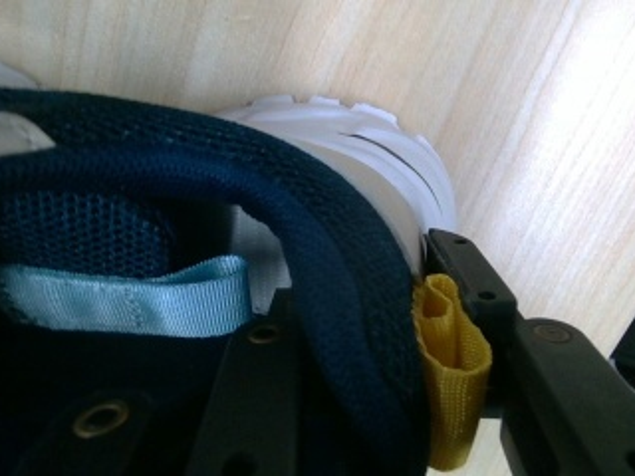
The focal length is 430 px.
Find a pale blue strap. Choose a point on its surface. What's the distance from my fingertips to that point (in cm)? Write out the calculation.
Where the fingertips would meet: at (380, 266), depth ≈ 11.4 cm
Pale blue strap: at (189, 302), depth ≈ 9.0 cm
Forward = object depth - fingertip depth = 9.0 - 11.4 = -2.4 cm
Right of the fingertips ≈ -4.2 cm
Down from the fingertips ≈ 0.6 cm
Distance = sqrt(forward^2 + right^2 + down^2) = sqrt((-2.4)^2 + (-4.2)^2 + 0.6^2) = 4.9 cm
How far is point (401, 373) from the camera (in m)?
0.07
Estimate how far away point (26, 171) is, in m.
0.07
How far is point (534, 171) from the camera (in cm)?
15.4
